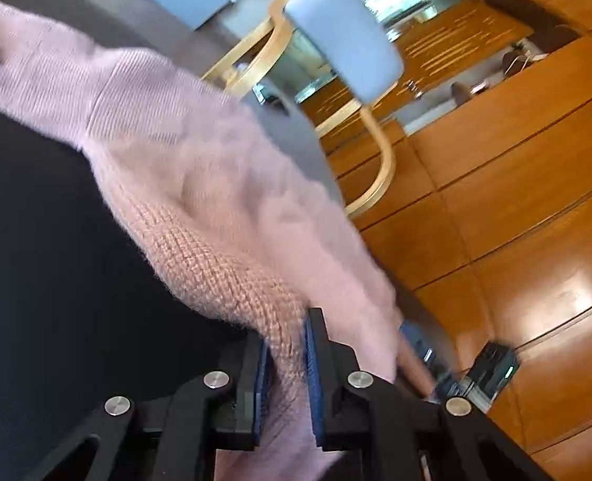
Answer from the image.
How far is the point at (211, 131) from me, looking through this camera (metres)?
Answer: 0.326
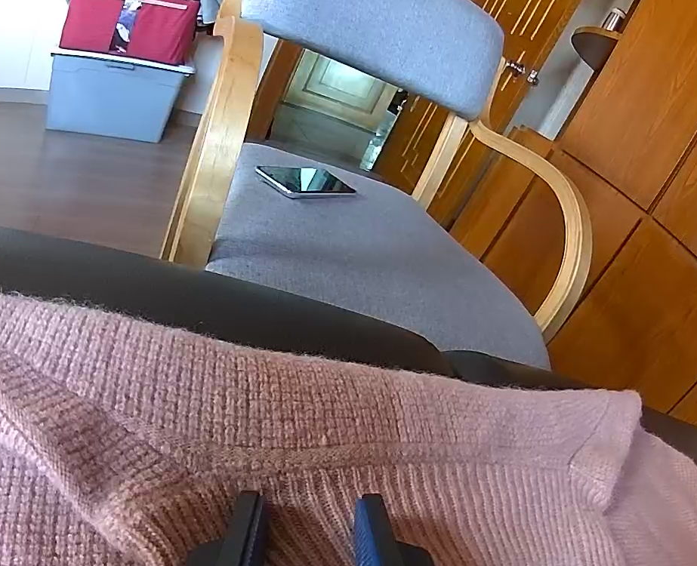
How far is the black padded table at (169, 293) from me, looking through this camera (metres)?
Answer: 0.192
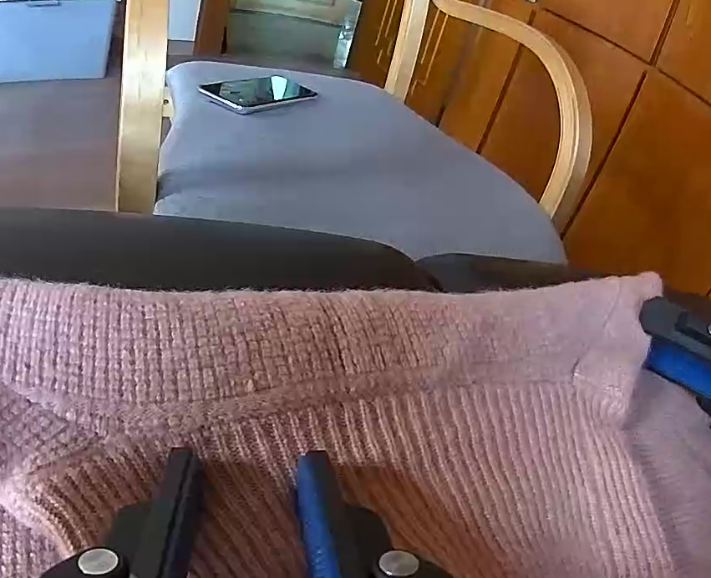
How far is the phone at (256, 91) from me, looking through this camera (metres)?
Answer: 0.605
